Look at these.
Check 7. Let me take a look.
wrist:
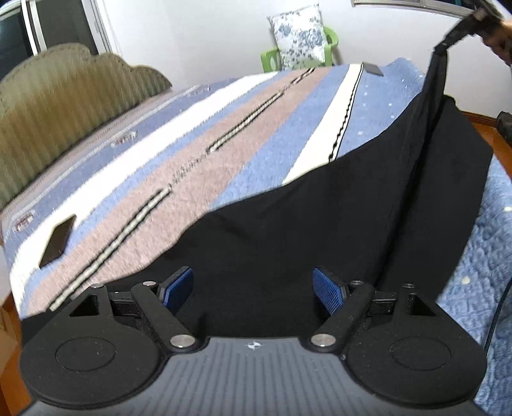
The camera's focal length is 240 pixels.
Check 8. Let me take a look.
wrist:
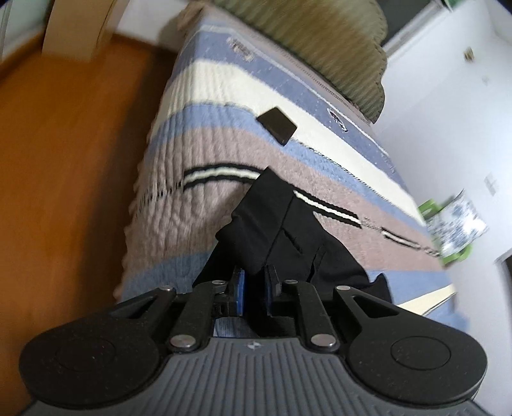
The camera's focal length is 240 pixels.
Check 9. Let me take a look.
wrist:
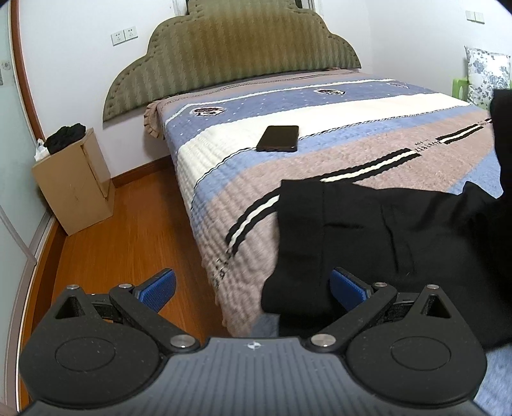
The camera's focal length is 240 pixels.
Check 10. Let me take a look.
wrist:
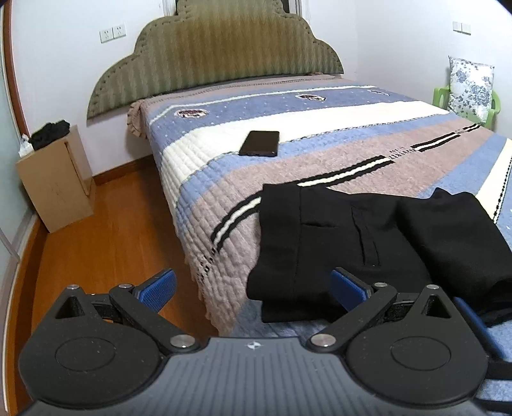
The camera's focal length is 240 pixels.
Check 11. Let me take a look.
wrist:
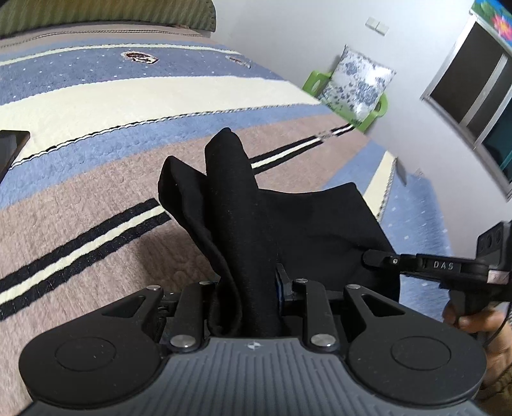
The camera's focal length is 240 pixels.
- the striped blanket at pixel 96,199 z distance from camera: 23.5 cm
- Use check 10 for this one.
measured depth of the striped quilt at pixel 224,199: 35.2 cm
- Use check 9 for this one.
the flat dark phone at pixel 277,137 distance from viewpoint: 47.7 cm
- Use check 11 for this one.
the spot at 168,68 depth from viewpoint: 62.8 cm
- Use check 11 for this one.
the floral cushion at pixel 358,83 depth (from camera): 133.7 cm
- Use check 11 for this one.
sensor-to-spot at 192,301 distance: 8.3 cm
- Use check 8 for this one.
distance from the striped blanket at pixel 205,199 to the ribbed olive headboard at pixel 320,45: 171.4 cm
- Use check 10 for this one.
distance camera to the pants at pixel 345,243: 21.3 cm
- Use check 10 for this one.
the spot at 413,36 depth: 130.8 cm
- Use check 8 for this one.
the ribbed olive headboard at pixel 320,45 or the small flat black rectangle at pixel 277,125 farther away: the ribbed olive headboard
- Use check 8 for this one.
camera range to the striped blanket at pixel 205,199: 26.3 cm
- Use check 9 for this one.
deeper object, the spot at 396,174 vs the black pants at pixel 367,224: the spot at 396,174
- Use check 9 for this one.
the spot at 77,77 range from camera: 105.6 cm
